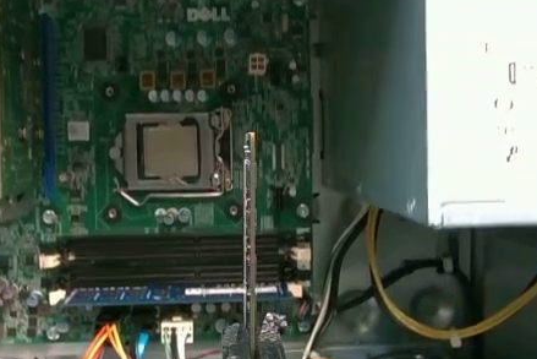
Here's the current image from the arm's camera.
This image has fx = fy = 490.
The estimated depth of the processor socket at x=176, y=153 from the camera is 29.5 centimeters.
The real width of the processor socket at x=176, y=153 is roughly 4.7 centimeters.
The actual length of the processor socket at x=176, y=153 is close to 7.2 centimeters.
